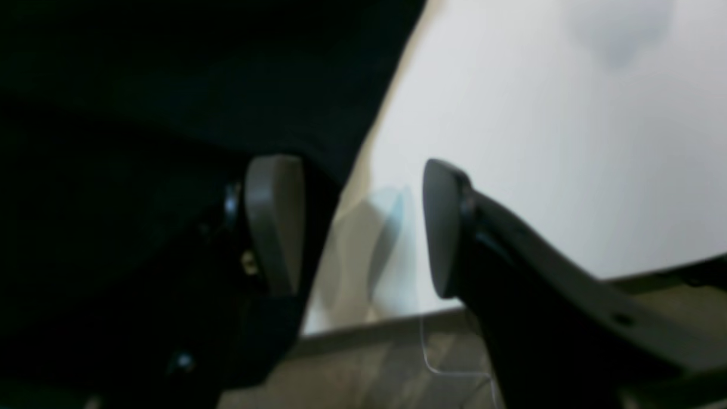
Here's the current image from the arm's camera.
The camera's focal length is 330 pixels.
Give the depth of point (655, 64) relative to the camera.
A) 8.3cm B) 5.3cm C) 12.8cm
C)

What's the depth to point (416, 239)?
A) 6.9cm B) 12.2cm
B)

Quick one: depth of point (669, 129)?
A) 4.8cm B) 9.5cm C) 6.8cm D) 13.4cm
D)

Is point (118, 85) nearer the camera than point (507, 161) is?
A) No B) Yes
B)

Between point (669, 129) and point (416, 239), how far is it?
A) 11.5cm B) 5.9cm C) 3.1cm D) 1.6cm
A)

How far away does point (406, 40) sit from the point where this was shot?
A) 11.0cm B) 6.9cm
A)

